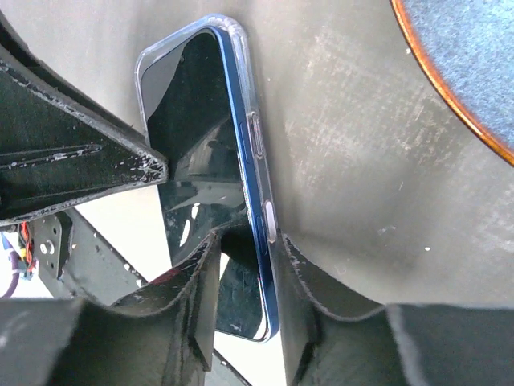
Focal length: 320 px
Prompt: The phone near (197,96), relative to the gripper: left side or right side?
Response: Left, judging by the image.

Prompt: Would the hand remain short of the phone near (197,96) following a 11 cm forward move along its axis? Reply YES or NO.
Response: NO

